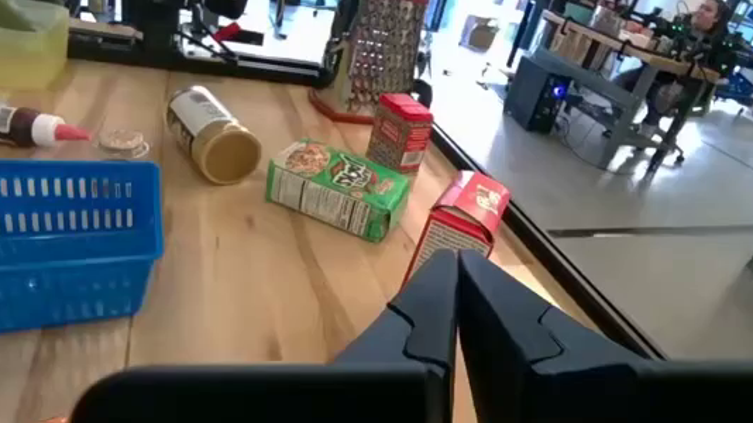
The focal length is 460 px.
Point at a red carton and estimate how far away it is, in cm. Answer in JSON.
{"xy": [467, 212], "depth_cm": 26.4}
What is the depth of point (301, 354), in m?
0.307
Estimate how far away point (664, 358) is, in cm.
38.0
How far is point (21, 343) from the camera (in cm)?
26.0
